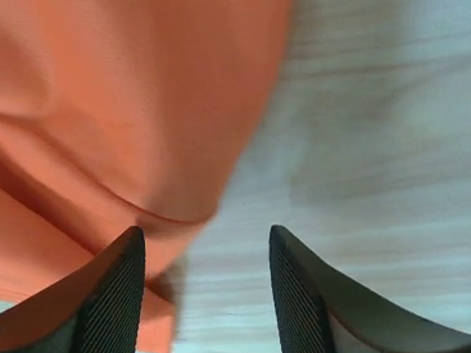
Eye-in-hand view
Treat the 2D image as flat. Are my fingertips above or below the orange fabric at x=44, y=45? below
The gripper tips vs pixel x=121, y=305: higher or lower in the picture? higher
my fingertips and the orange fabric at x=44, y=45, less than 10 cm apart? yes
